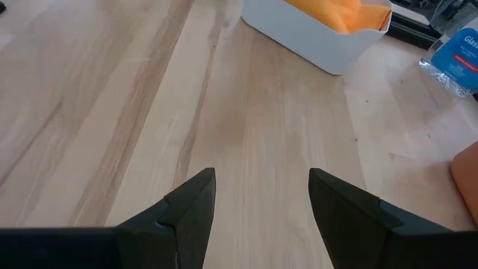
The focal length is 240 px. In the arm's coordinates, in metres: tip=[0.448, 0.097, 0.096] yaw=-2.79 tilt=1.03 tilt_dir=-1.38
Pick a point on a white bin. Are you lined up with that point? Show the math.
White bin: pixel (306, 33)
Where the gripper would land if lowered straight down: (221, 235)
Offset right in the picture ≈ 0.099 m
Offset up in the picture ≈ 0.260 m
Picture right, in the arm's axes = (cos(yaw), sin(yaw)) = (cos(-2.79), sin(-2.79)) = (-0.939, -0.344)
Picture up, in the arm's axes = (-sin(yaw), cos(yaw)) = (0.344, -0.939)
Move = offset right × picture right + offset up × picture up = 0.099 × (-0.939, -0.344) + 0.260 × (0.344, -0.939) = (-0.004, -0.278) m
Target = tip + move = (0.448, 0.097) + (-0.004, -0.278) = (0.444, -0.181) m
Distance to move = √((-0.004)² + (-0.278)²) = 0.278 m
Lined up (within 0.02 m)? 0.278 ≥ 0.02, so no
